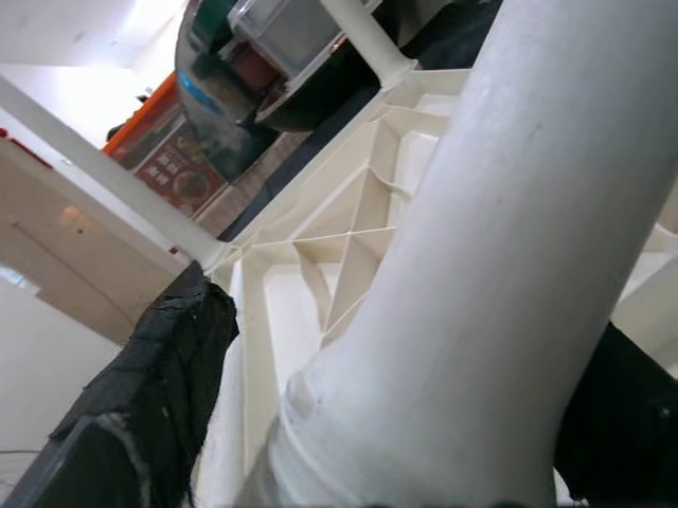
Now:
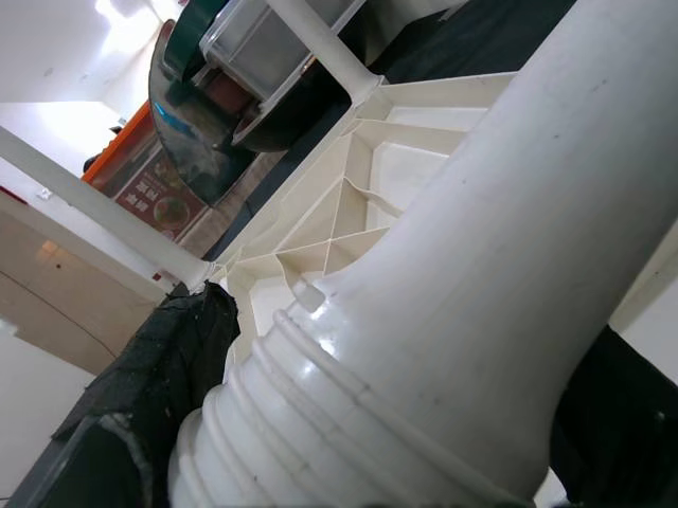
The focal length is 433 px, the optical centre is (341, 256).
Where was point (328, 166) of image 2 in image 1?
[352, 152]
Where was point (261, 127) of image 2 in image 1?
[285, 107]
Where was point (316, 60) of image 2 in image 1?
[346, 40]
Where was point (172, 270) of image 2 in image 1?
[187, 247]
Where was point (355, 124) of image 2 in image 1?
[383, 110]
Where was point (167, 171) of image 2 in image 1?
[190, 145]
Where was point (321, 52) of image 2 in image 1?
[353, 31]
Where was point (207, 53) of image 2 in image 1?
[235, 26]
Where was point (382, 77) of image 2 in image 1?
[416, 62]
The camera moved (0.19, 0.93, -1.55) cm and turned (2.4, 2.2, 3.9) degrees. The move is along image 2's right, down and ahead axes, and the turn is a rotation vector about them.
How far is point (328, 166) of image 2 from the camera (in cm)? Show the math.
Match in image 1: (352, 152)
Lens distortion: small
Without the rotation = (352, 152) rotated by (-2.4, -2.2, -3.9) degrees = (329, 171)
Parallax in y = 171 - 166 = 5 px, too small to triangulate
Estimated depth ~ 52.1 cm
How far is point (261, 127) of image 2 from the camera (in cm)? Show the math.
Match in image 1: (285, 107)
Lens distortion: small
Without the rotation = (285, 107) rotated by (-2.4, -2.2, -3.9) degrees = (260, 131)
Parallax in y = 131 - 127 = 4 px, too small to triangulate
Estimated depth ~ 78.8 cm
